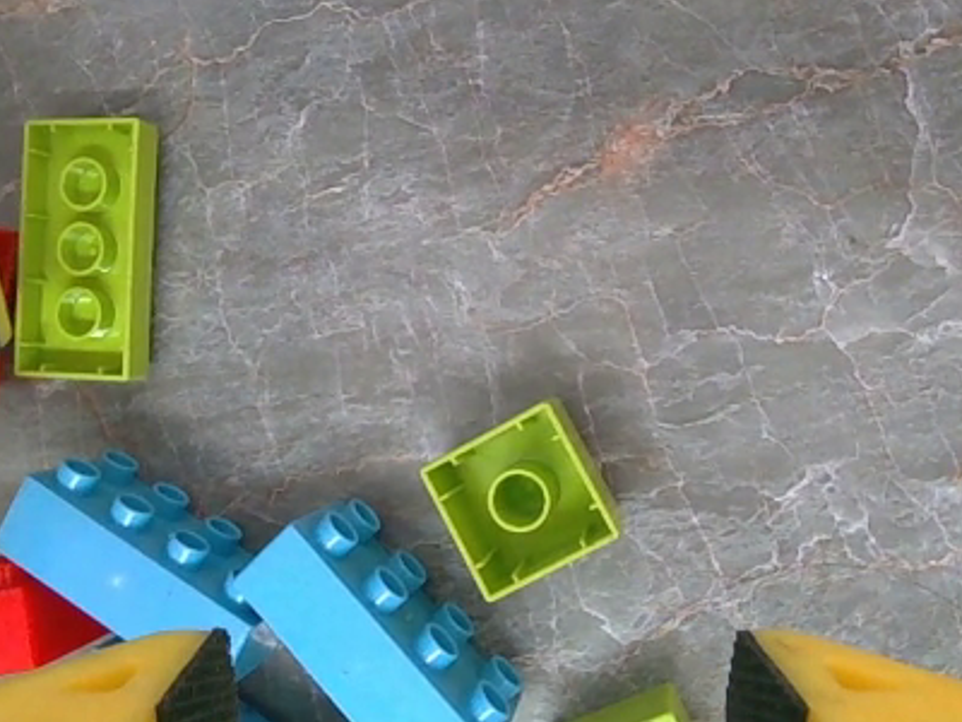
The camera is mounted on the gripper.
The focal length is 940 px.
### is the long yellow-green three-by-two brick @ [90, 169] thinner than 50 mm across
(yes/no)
Yes.

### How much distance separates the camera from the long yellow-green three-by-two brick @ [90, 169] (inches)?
The depth is 9 in.

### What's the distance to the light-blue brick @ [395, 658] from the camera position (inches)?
It's 8 in away.

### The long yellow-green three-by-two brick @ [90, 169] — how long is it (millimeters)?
I make the long yellow-green three-by-two brick @ [90, 169] about 65 mm.

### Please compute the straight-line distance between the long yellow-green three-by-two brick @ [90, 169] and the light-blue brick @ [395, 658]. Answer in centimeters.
Close to 14 cm.

